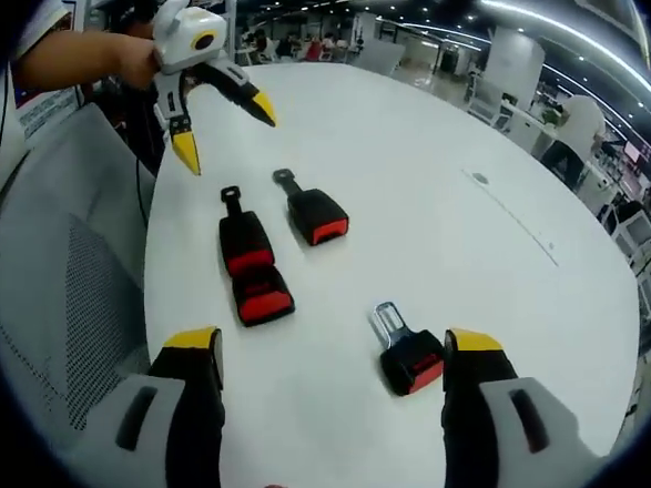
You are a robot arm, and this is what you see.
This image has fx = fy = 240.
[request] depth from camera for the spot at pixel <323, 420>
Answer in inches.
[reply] Maybe 6.0 inches.
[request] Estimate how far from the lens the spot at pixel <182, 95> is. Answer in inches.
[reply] Looks like 7.5 inches.
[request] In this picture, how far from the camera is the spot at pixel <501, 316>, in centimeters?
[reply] Close to 22.6 centimeters.
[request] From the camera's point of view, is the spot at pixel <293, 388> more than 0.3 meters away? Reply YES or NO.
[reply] NO
